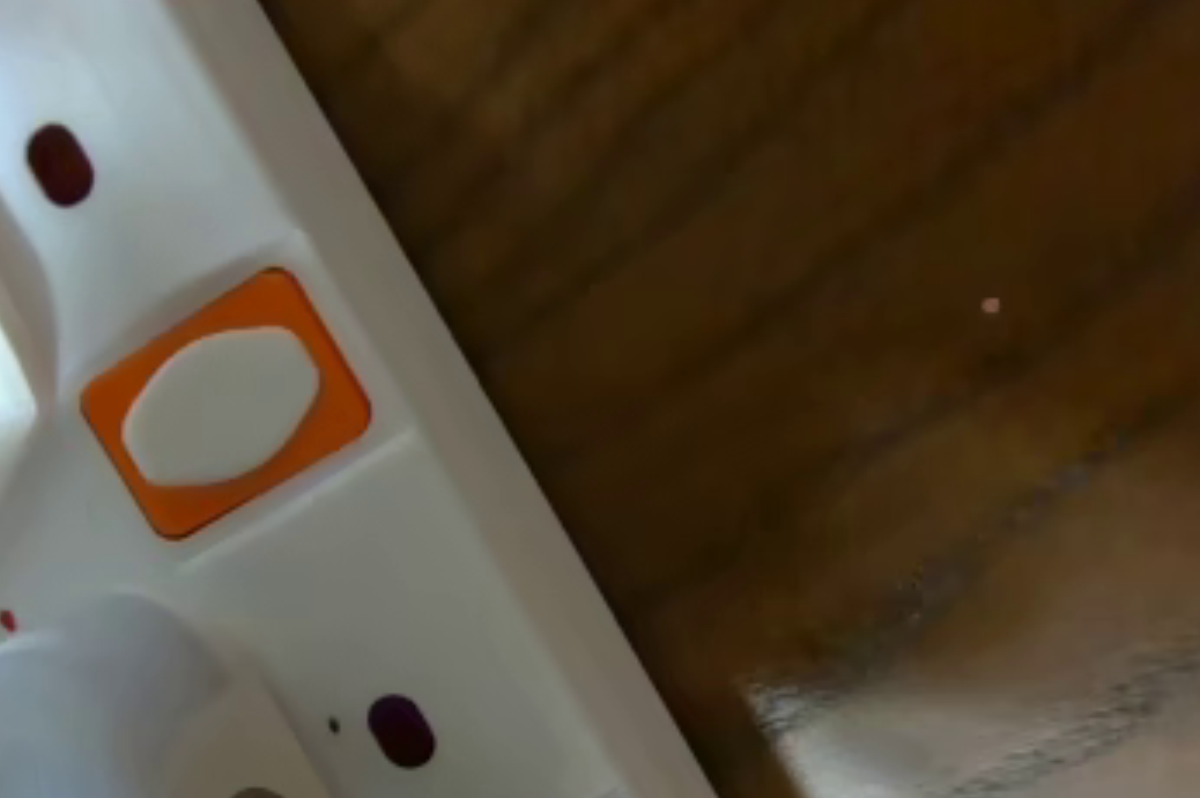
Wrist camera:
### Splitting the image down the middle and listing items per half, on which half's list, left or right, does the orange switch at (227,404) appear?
Left.

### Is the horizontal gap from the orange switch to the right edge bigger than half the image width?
Yes.

